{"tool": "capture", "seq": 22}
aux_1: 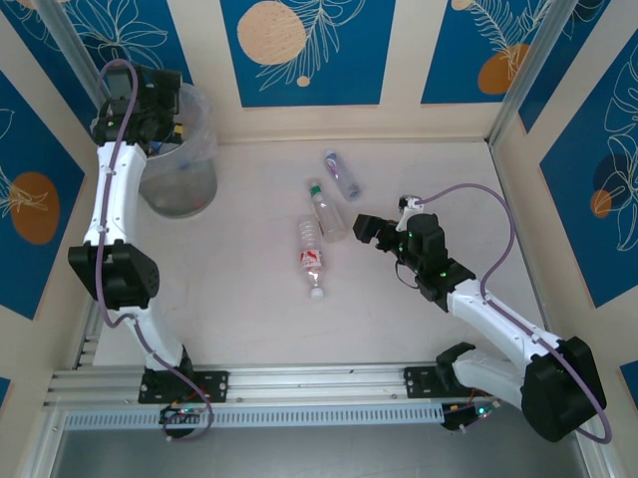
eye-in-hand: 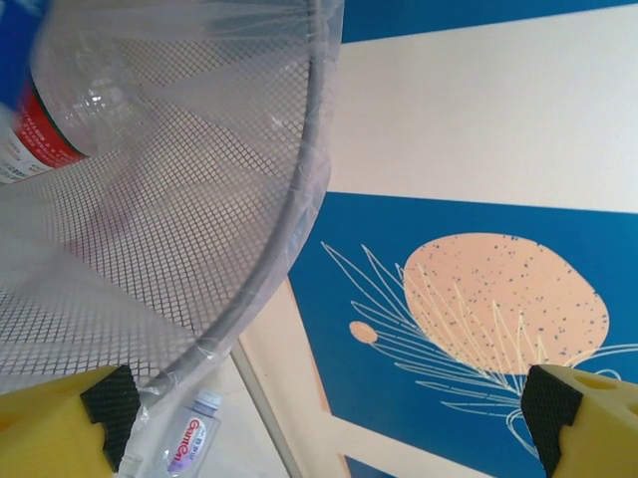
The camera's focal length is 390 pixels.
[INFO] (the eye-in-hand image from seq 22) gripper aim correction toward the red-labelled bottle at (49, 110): Left 134 mm / up 47 mm
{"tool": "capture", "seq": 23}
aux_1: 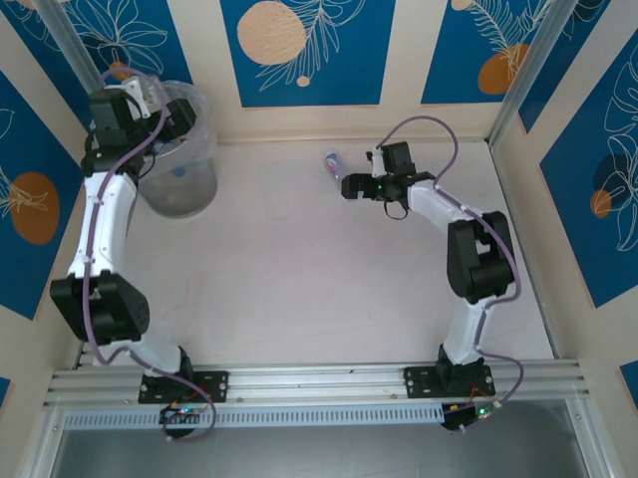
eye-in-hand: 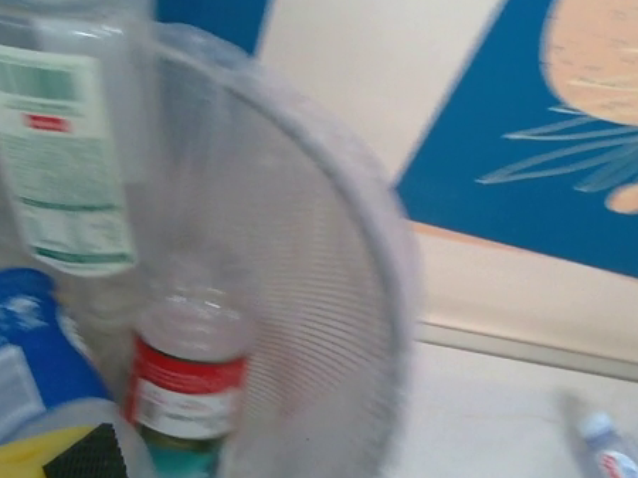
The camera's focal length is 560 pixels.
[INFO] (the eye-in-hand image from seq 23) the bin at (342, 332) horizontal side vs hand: Left
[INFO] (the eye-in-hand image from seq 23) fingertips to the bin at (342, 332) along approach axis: 124 mm
